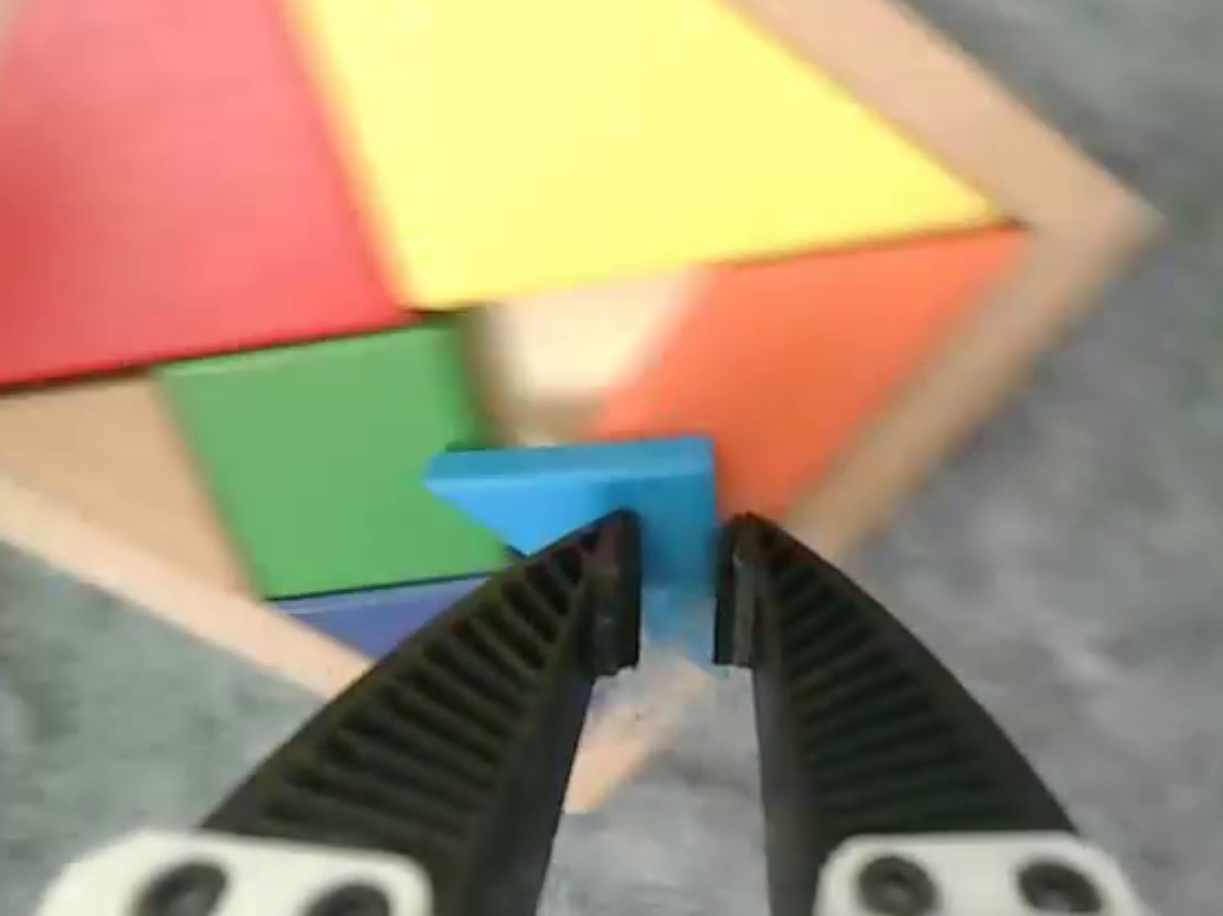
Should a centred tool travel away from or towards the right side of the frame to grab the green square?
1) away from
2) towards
1)
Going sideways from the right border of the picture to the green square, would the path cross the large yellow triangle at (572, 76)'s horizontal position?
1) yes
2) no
1)
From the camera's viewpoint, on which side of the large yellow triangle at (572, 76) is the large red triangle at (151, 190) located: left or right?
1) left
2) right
1)
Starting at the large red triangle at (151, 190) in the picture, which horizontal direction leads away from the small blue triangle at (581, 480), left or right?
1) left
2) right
1)
